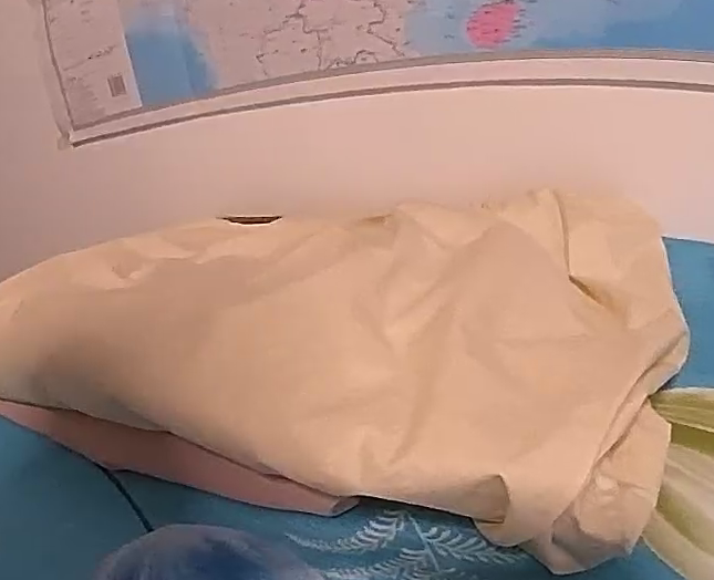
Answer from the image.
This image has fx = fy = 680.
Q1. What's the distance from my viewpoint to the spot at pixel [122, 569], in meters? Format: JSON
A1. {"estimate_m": 0.228}

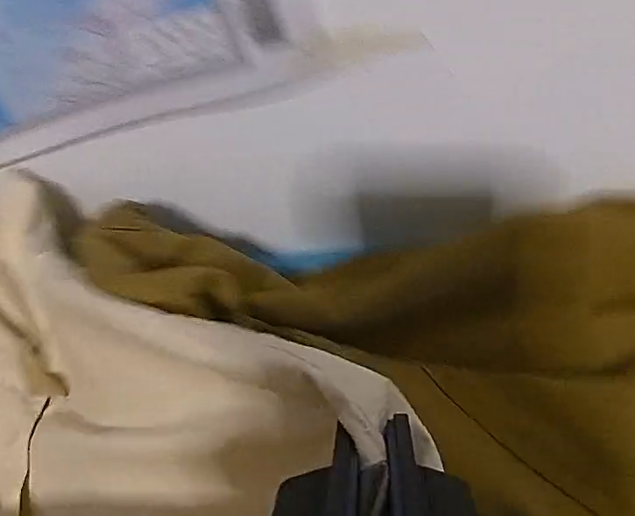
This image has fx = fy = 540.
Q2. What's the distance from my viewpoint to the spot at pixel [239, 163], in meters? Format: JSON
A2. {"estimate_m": 0.252}

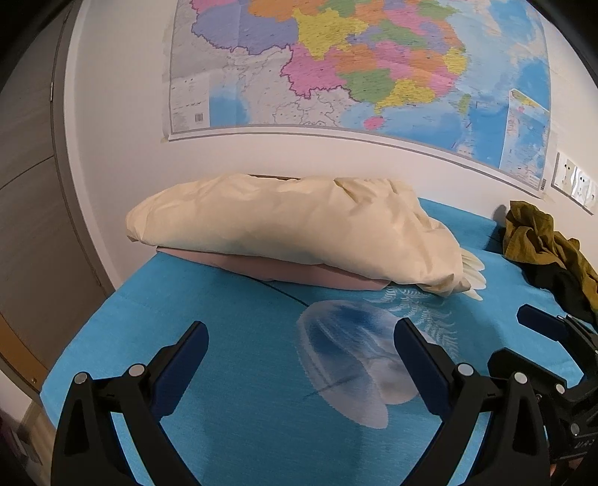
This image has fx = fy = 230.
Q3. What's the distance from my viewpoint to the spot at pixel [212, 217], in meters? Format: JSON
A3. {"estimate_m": 0.228}

